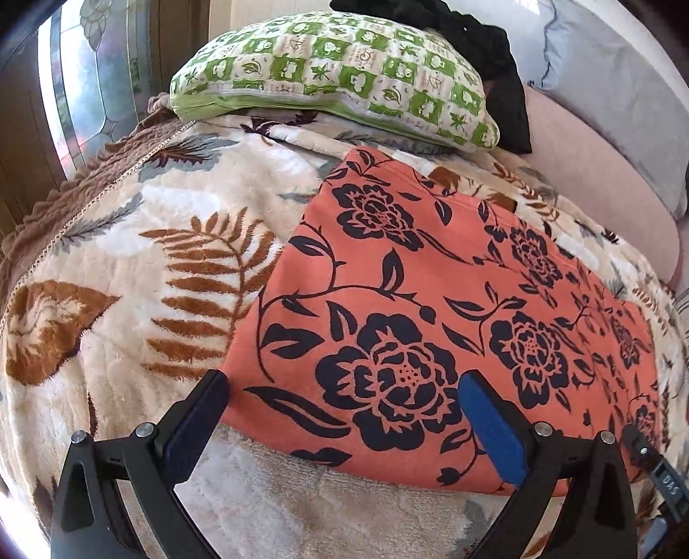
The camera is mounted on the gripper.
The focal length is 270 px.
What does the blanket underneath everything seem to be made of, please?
It seems to be made of a soft, plush fabric, like fleece.
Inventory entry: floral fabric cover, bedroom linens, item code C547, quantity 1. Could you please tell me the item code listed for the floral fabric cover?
The item code listed for the floral fabric cover is C547.
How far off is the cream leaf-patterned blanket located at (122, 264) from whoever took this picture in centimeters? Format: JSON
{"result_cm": 16.9}
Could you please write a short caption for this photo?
A robot gripper reaches toward patterned fabrics and a pillow laid out on a soft blanket.
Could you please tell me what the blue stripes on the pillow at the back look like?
It has green and white checks, not blue stripes.
